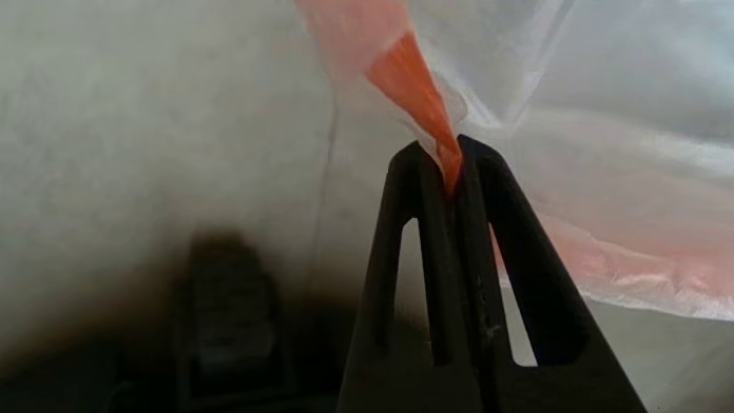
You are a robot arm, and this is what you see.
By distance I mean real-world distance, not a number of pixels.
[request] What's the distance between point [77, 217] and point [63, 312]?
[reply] About 0.115m
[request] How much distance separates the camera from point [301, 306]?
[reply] About 0.674m
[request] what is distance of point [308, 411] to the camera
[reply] About 0.458m
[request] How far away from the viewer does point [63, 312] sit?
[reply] About 0.601m
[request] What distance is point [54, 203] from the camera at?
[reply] About 0.517m
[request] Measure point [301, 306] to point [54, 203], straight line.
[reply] About 0.251m
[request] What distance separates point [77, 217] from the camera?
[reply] About 0.533m
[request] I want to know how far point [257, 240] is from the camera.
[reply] About 0.597m
